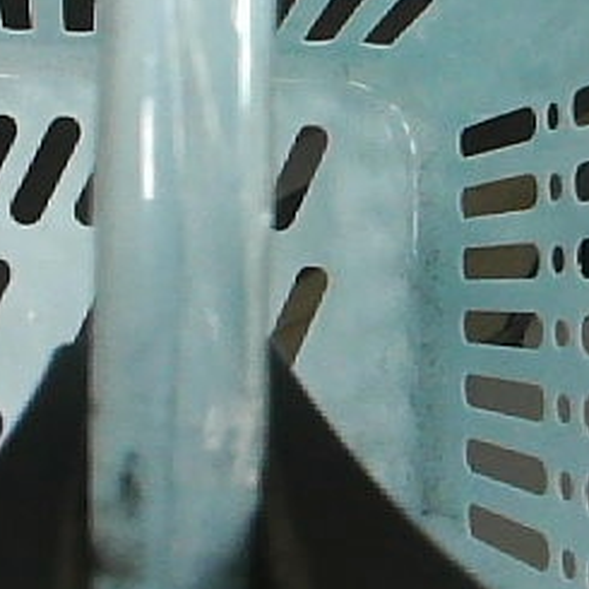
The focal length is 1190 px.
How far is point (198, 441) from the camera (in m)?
0.087
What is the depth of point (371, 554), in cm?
7.7
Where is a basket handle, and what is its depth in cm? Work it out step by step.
Pixel: (183, 27)
Edges: (97, 170), (273, 175)
Span in the image = √((273 - 97)² + (175 - 170)²) = 176 px
Physical span ≈ 1.4 cm
Depth = focal length · physical span / span in the image = 1190 · 1.4 / 176 = 9.5 cm
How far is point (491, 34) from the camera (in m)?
0.279
